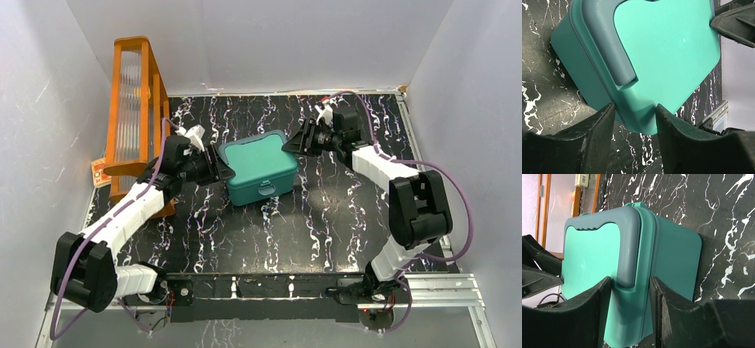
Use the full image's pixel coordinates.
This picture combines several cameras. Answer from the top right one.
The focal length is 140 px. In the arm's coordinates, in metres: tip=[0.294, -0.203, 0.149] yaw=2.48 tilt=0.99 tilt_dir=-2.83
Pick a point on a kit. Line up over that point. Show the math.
Kit: at (667, 47)
Going straight down, the gripper lands at: (634, 105)
Offset right in the image ≈ 0.033 m
Offset up in the image ≈ 0.061 m
Image right, in the arm's axes = (cos(yaw), sin(yaw)) = (cos(2.48), sin(2.48)) = (-0.789, 0.614)
Image up, in the arm's axes = (-sin(yaw), cos(yaw)) = (-0.614, -0.789)
Move = offset right * image right + offset up * image up = 0.033 * (-0.789, 0.614) + 0.061 * (-0.614, -0.789) = (-0.063, -0.028) m
Goal = tip + move = (0.294, -0.203) + (-0.063, -0.028) = (0.231, -0.231) m
Length of the move = sqrt((-0.063)^2 + (-0.028)^2) = 0.069 m
Already lined up (within 0.02 m)? 0.069 >= 0.02, so no
